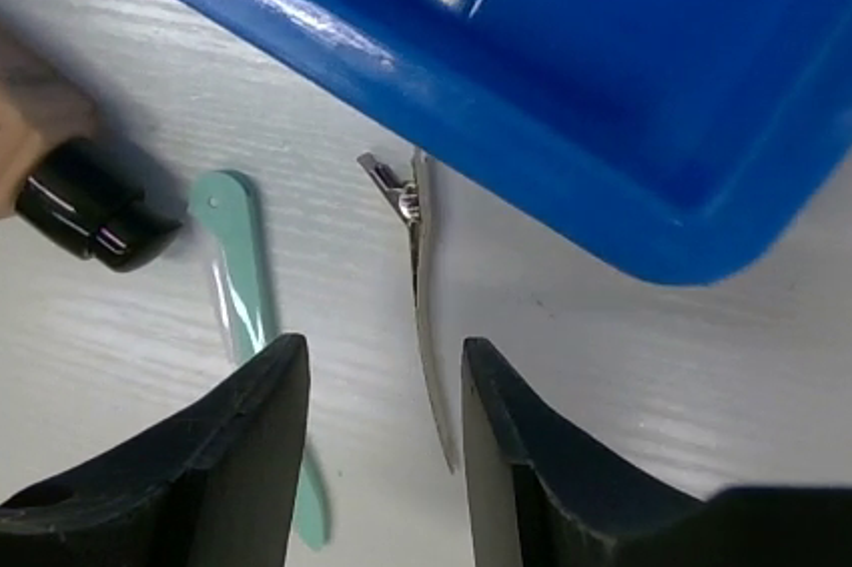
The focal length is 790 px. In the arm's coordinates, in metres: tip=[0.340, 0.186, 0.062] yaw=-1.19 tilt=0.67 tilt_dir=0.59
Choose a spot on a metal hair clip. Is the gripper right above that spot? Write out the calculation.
Metal hair clip: pixel (421, 287)
Going straight down, the gripper lands at: (419, 290)
Gap right in the image ≈ 0.000 m
Gap up in the image ≈ 0.001 m
Image right, in the arm's axes = (cos(yaw), sin(yaw)) = (cos(-1.19), sin(-1.19)) = (0.372, -0.928)
Image up, in the arm's axes = (-sin(yaw), cos(yaw)) = (0.928, 0.372)
Move = gap right × image right + gap up × image up = 0.000 × (0.372, -0.928) + 0.001 × (0.928, 0.372) = (0.001, 0.000) m
New position = tip + move = (0.340, 0.186) + (0.001, 0.000) = (0.341, 0.186) m
Length of the move = √(0.001² + 0.000²) = 0.001 m
Lined up (within 0.02 m)? 0.001 < 0.02, so yes
